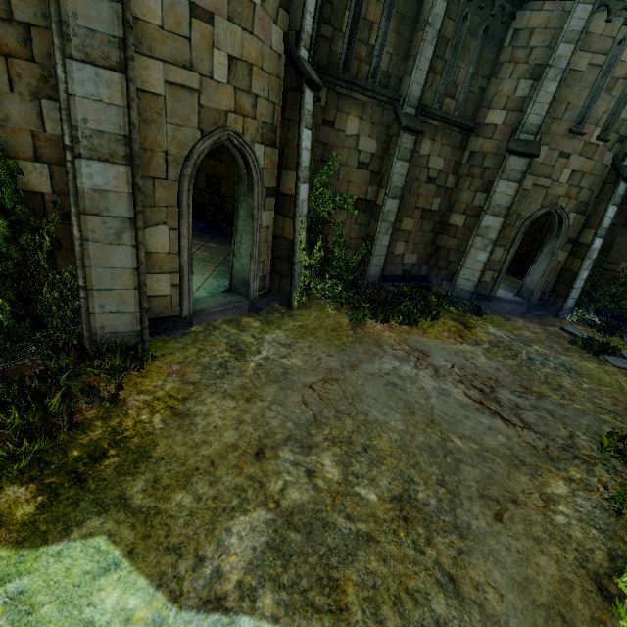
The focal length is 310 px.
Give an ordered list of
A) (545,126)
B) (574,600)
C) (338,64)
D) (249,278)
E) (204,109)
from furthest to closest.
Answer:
(545,126), (338,64), (249,278), (204,109), (574,600)

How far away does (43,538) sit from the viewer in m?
3.10

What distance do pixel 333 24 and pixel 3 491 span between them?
434 inches

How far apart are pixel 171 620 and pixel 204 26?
777 cm

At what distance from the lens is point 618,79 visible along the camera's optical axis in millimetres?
9766

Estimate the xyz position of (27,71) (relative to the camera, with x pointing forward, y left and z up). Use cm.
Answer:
(441, 402, 341)

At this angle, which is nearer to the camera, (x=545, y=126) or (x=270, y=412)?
(x=270, y=412)

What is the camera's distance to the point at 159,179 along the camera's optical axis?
559 cm

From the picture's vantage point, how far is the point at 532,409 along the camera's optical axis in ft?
21.4

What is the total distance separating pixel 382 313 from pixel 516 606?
21.6ft

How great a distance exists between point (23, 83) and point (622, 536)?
10126 mm

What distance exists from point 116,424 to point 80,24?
5287mm

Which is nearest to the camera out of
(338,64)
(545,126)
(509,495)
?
(509,495)

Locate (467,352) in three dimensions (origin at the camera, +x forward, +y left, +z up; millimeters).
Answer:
(8367, -4118, -1033)

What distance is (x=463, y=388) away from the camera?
22.4 ft

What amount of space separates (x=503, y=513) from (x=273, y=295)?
6.77 m

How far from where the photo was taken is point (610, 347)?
10.7 meters

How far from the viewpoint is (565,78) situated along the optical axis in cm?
989

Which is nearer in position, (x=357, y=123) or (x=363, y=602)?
(x=363, y=602)

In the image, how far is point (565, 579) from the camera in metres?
3.53

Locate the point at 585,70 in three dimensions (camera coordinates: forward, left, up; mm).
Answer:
(9727, -8435, 7553)

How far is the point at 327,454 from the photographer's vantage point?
4637mm

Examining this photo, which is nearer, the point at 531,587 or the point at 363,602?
the point at 363,602
